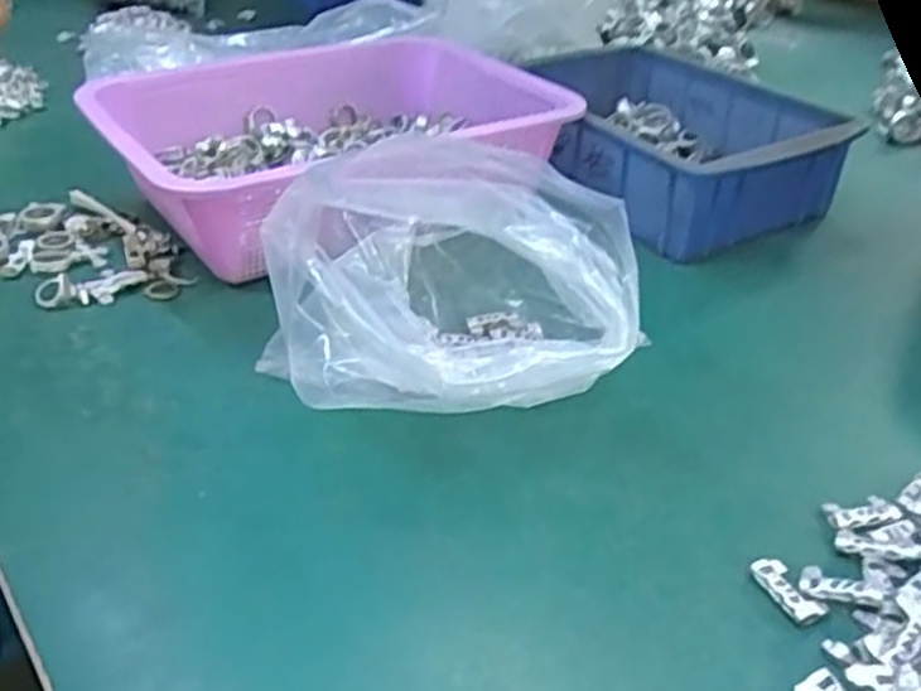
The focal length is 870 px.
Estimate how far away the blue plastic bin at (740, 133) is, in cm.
67.6
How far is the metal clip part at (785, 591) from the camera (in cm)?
34.8
